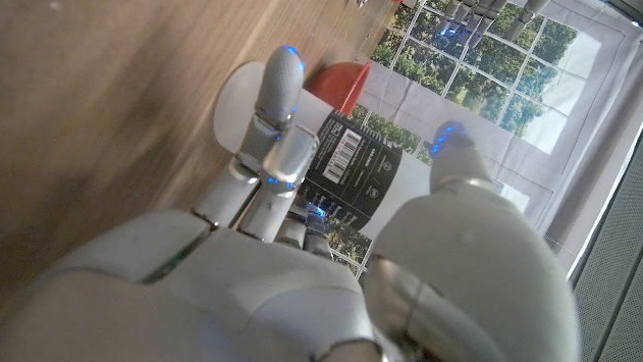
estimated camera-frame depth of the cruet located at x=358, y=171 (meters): 0.12
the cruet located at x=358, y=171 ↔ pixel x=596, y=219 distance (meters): 1.04
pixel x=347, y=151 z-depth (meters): 0.12
